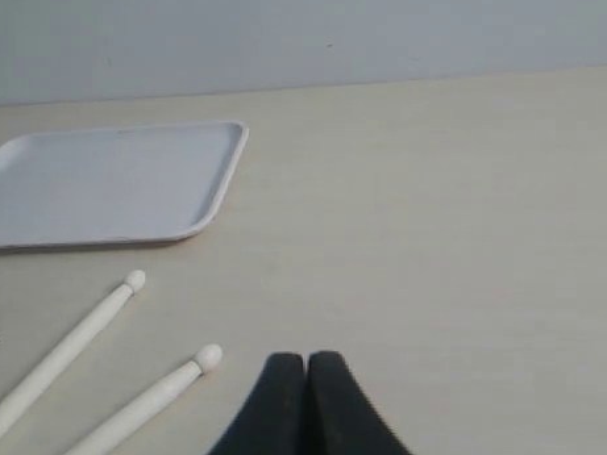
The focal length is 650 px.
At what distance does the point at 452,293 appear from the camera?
0.403 m

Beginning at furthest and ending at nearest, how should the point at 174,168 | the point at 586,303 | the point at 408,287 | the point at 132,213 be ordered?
the point at 174,168
the point at 132,213
the point at 408,287
the point at 586,303

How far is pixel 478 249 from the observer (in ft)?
1.430

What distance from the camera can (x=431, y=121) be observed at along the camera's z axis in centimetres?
60.1

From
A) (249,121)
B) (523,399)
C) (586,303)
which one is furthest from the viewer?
(249,121)

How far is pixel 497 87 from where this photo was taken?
25.19 inches

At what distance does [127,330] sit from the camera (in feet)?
1.373

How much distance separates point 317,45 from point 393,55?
0.079m

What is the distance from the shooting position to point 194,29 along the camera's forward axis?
693 mm

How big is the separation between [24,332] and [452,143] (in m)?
0.366

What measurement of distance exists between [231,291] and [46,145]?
0.342 metres

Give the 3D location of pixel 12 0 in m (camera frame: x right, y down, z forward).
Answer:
(-0.317, -0.248, 0.710)

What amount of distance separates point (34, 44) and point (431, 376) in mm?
609

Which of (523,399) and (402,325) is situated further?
(402,325)

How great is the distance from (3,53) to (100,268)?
0.408m

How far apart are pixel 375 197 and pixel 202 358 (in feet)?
0.644

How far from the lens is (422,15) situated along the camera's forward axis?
643mm

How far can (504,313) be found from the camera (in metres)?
0.383

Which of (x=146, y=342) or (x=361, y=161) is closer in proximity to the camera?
(x=146, y=342)

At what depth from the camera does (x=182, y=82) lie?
73.3 cm

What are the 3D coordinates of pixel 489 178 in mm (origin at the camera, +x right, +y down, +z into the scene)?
(145, -39, 507)

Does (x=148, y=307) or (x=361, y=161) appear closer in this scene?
(x=148, y=307)

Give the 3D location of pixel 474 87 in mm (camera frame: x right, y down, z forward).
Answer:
(170, -140, 647)
